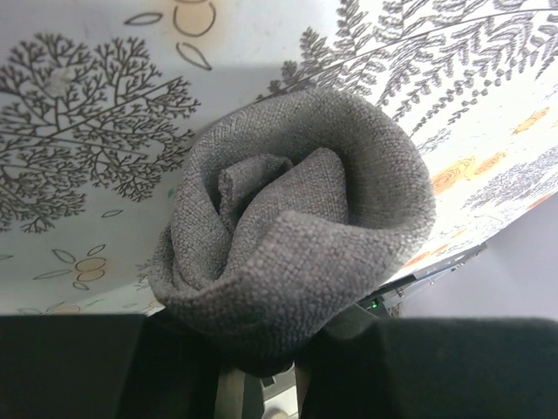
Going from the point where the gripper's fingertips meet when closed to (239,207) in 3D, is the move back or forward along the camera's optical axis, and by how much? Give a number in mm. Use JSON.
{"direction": "back", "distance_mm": 55}

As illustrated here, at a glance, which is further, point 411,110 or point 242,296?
point 411,110

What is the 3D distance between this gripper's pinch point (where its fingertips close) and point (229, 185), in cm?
6.4

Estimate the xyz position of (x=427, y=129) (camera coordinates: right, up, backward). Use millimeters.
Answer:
(67, 35, -145)

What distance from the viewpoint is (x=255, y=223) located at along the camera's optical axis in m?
0.087

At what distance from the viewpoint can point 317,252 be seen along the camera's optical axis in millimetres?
70

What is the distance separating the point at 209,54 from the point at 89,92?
0.026 m

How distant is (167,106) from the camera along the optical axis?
7.9 centimetres

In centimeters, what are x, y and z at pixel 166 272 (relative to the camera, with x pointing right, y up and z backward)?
(-2.7, -1.5, -8.5)

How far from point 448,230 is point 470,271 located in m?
0.382

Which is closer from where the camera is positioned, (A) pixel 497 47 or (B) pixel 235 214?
(B) pixel 235 214

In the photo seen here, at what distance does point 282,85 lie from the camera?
89 millimetres

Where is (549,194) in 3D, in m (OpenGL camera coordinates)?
(0.373, 0.025, -0.453)

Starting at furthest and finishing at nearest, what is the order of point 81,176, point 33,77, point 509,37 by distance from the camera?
1. point 509,37
2. point 81,176
3. point 33,77

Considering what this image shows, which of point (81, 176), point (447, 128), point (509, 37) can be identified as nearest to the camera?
point (81, 176)

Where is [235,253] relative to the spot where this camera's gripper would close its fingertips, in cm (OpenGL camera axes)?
(-0.8, 0.8, 6.3)

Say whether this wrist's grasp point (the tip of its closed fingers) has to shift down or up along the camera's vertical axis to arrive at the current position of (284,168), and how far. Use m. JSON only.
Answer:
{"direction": "up", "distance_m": 0.031}

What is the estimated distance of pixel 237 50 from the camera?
0.245 feet

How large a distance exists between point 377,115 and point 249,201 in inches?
1.59

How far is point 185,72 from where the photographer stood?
0.073 m

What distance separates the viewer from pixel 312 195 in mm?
89

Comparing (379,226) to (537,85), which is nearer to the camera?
(379,226)

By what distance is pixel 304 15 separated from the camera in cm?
7.5

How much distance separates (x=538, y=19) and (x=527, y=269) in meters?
0.585

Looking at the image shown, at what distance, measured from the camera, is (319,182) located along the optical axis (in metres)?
0.089

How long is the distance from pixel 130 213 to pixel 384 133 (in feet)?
0.250

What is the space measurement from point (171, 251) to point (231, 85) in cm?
4.4
